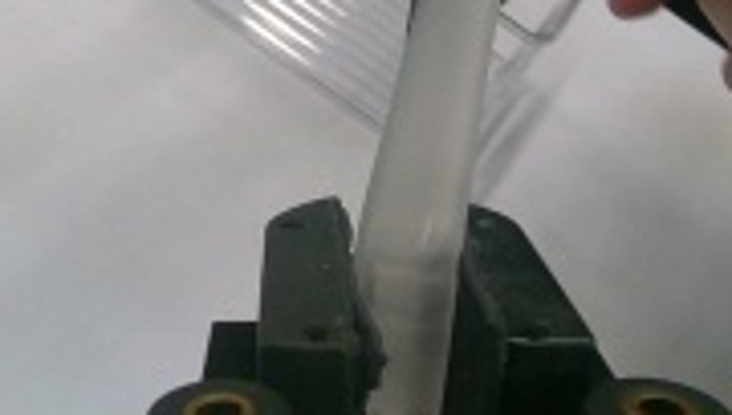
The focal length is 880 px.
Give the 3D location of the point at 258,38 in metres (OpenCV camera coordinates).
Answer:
(-0.044, -0.067, 0.356)

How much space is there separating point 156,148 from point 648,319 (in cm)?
20.2

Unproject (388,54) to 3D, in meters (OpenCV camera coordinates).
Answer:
(0.009, -0.065, 0.383)

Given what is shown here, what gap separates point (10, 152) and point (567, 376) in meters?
0.24

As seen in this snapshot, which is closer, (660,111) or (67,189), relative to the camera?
(67,189)

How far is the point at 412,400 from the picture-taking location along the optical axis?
83 millimetres

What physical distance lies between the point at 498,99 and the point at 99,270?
0.20m

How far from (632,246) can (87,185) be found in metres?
0.23

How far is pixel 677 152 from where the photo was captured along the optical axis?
17.05 inches

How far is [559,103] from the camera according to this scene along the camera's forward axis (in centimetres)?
41.7

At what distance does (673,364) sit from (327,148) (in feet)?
0.51

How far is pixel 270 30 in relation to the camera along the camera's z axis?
14.23 inches

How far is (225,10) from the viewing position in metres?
0.36

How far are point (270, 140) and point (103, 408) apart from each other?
0.414 feet

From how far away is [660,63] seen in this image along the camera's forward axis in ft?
1.56

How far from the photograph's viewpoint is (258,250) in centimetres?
29.4

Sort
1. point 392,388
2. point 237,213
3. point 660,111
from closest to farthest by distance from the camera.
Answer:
point 392,388 → point 237,213 → point 660,111

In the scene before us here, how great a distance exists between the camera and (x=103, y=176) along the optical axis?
0.935 feet

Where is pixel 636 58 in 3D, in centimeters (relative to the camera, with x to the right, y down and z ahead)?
(13.7, -7.5, 46.8)

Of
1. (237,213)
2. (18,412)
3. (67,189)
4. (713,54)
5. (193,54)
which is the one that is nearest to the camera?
(18,412)

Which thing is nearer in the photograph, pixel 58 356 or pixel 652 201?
pixel 58 356

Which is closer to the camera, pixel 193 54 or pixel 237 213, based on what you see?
pixel 237 213

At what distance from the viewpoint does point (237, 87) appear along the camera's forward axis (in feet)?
1.10
